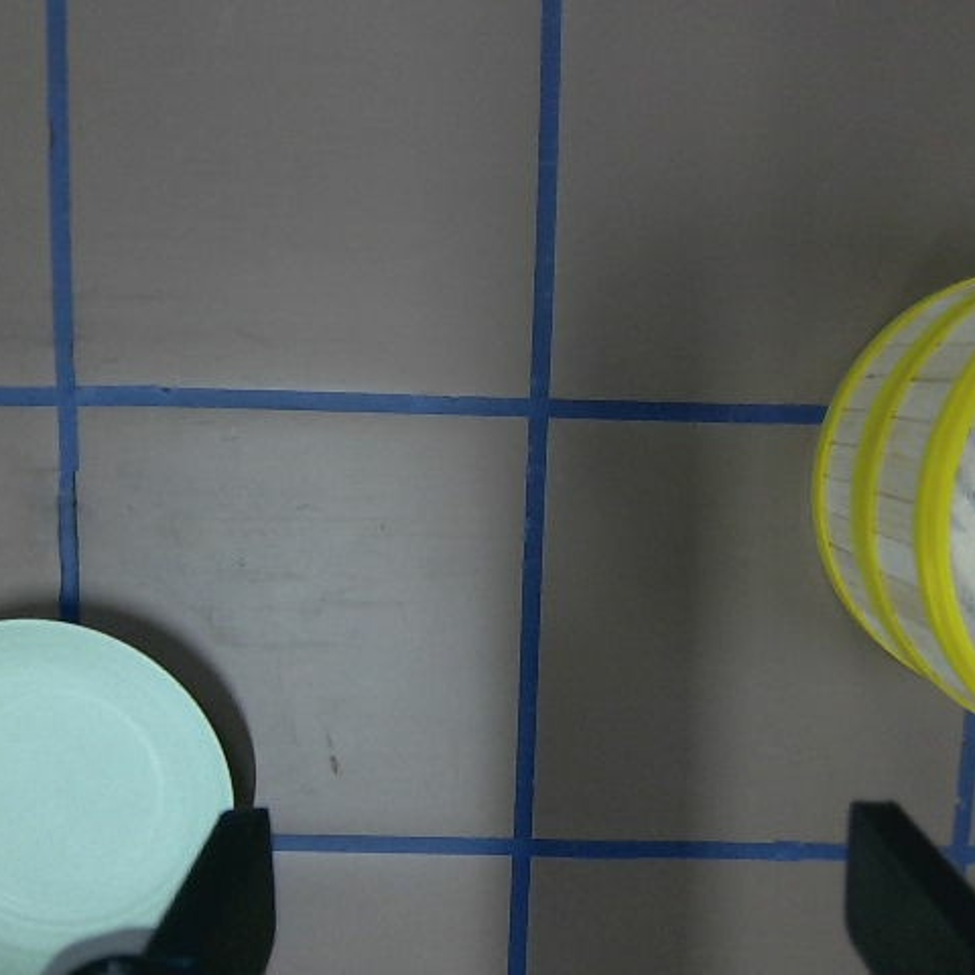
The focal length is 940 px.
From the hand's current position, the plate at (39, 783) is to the left.
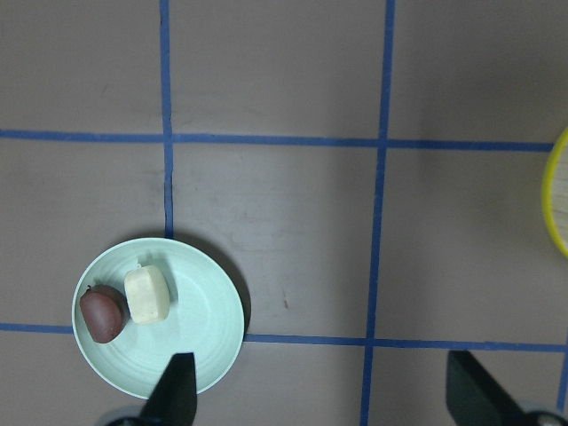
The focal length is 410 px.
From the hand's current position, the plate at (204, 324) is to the left.
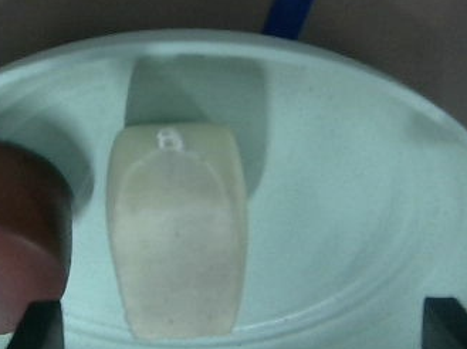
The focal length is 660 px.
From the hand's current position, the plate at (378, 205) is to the right.
